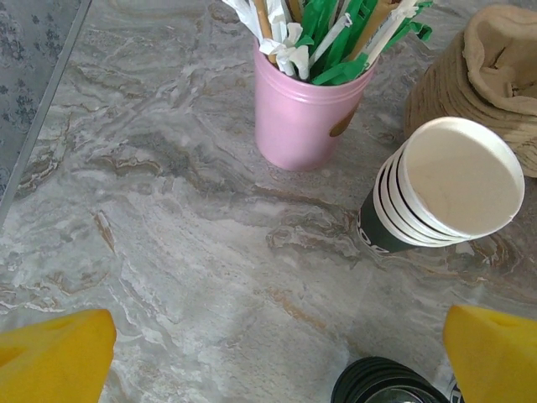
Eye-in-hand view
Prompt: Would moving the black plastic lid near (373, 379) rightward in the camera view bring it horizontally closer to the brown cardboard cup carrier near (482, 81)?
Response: yes

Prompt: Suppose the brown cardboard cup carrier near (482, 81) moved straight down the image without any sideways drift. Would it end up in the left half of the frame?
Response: no

